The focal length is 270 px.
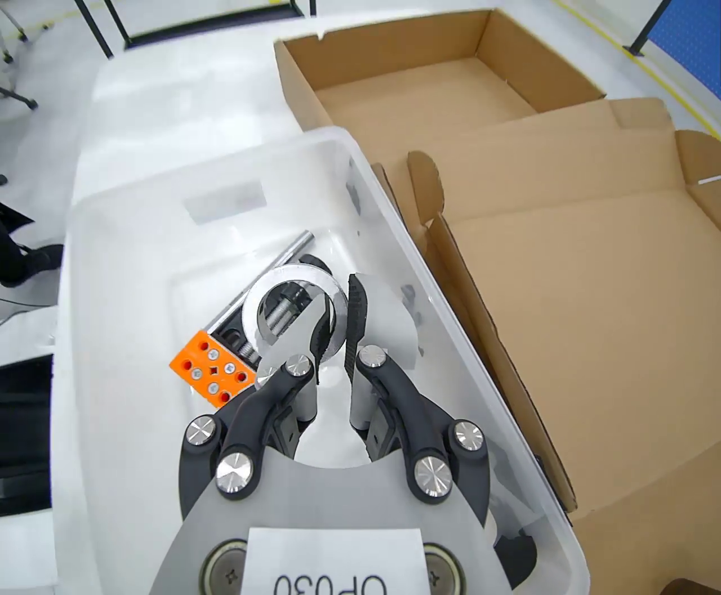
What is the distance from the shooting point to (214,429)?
7.2cm

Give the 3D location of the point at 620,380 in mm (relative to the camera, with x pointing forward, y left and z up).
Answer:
(166, -185, -60)

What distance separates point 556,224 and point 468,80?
0.943ft

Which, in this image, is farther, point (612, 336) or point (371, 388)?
point (612, 336)

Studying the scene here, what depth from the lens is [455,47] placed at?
375 mm

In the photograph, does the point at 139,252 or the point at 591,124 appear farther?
the point at 591,124

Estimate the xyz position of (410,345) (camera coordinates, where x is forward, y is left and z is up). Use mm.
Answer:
(100, -24, -20)

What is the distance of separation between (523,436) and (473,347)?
0.162 feet

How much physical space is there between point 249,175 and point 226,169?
0.64 inches

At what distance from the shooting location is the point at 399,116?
1.120 ft

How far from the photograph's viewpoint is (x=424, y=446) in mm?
64

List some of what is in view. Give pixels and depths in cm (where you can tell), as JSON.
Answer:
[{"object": "white printed label", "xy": [332, 558], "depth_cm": 4.7}, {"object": "pale sticker", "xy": [225, 199], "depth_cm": 21.4}, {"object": "orange-ended rail", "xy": [210, 369], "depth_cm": 18.1}, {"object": "silver ring", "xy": [292, 304]}, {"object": "clear bin", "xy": [112, 269]}]

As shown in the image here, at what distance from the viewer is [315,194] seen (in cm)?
24.7

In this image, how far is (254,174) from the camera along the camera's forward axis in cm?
20.4

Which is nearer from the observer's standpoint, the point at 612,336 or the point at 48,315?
the point at 612,336

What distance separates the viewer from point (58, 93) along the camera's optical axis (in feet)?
4.808

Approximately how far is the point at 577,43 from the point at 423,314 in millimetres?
2715

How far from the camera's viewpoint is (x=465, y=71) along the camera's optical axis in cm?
37.7
